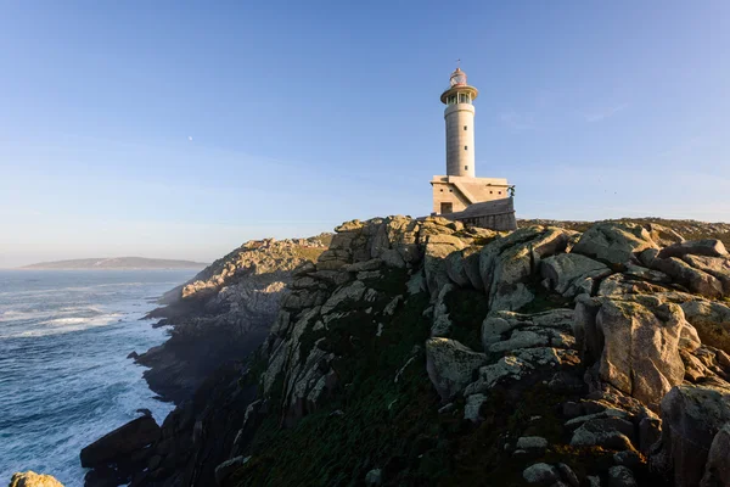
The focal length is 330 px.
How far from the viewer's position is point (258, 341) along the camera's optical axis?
6725 centimetres

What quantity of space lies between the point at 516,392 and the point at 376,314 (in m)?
17.1

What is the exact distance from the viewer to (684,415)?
7.18 metres

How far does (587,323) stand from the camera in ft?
37.4

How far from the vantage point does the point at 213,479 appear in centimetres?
2408

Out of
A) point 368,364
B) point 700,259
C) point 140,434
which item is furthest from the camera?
point 140,434

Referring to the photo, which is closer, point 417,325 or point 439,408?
point 439,408

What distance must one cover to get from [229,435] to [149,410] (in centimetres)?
2298

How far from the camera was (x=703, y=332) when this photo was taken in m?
11.7

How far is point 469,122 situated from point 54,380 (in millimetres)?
78657

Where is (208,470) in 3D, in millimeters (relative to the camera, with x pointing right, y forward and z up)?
(-12161, 25422, -17650)

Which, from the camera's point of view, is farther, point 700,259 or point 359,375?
point 359,375

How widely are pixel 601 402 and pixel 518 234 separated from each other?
13.0 m

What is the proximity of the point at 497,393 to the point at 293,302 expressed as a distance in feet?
93.5

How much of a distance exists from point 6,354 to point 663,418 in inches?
3956

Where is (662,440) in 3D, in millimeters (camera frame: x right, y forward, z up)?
(6997, 7688, -4622)

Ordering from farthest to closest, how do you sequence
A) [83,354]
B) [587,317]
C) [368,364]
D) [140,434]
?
[83,354] → [140,434] → [368,364] → [587,317]

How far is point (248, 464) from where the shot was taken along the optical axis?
20766mm

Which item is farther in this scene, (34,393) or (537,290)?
(34,393)

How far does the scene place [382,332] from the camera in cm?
2498

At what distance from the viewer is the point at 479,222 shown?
39188 mm

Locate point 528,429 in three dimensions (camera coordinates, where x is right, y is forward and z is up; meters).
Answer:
(4.81, 9.61, -5.46)

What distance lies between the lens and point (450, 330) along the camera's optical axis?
751 inches
